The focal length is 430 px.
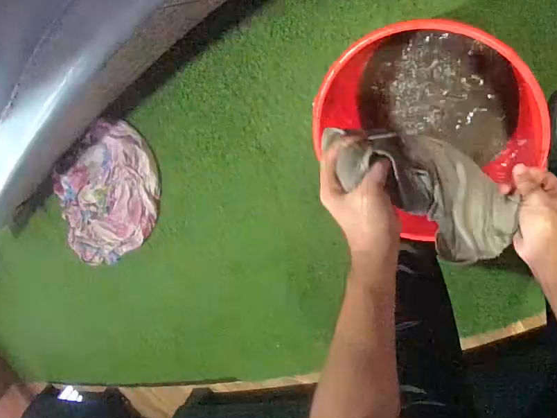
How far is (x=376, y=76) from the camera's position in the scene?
71.3 cm

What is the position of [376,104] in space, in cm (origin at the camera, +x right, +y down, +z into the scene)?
(17.3, -18.6, 73.1)

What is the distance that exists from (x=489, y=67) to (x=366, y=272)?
454mm

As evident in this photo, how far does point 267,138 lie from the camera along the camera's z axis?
3.507 ft

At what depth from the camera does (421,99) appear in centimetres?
69.9

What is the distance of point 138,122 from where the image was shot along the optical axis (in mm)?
1206

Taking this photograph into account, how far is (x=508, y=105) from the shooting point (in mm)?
640

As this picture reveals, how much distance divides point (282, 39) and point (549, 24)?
1.950 ft

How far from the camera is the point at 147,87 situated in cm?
113.8

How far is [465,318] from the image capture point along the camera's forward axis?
3.752ft

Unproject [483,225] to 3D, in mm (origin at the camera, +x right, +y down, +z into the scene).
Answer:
(241, 25, 470)

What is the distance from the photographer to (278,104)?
3.338ft

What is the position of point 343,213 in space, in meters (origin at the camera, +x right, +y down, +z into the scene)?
(0.065, 0.005, 0.430)

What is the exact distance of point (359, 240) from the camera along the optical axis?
41.9 centimetres
